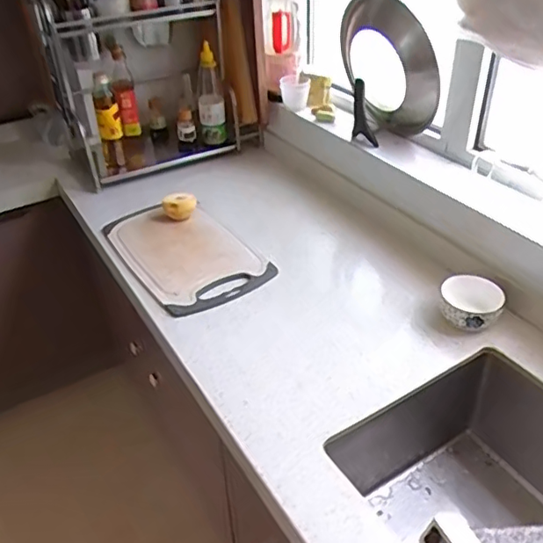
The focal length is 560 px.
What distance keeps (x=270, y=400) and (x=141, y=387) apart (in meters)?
0.94

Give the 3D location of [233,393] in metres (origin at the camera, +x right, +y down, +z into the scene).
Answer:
(-0.057, 0.183, 0.836)

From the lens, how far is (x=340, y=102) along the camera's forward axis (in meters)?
1.42

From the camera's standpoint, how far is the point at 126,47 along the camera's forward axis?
1.50 m

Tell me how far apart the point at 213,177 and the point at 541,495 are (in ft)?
3.20

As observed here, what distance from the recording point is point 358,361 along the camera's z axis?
34.87 inches

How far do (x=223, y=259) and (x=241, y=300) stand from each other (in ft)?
0.35

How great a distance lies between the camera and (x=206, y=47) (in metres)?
1.40

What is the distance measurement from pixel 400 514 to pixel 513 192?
0.58 meters

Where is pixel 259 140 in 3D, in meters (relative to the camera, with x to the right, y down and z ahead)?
(-0.032, -0.357, 1.514)

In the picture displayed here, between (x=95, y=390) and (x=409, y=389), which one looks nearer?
(x=409, y=389)

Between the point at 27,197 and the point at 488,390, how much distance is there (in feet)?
3.84

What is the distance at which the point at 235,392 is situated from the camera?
0.84 meters

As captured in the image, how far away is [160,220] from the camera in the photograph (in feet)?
4.04

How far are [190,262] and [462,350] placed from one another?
51.9cm

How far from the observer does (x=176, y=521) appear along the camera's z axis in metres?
1.74

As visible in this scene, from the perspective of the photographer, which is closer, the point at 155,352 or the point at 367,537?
the point at 367,537

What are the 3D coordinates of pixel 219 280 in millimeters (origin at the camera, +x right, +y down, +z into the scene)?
(-99, 17, 1049)

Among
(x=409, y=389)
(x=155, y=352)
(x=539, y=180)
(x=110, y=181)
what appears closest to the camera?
(x=409, y=389)

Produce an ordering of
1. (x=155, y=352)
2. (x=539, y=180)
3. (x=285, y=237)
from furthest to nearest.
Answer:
1. (x=155, y=352)
2. (x=285, y=237)
3. (x=539, y=180)

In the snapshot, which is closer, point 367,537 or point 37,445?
point 367,537

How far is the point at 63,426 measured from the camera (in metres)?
1.68

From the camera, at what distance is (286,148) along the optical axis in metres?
1.53
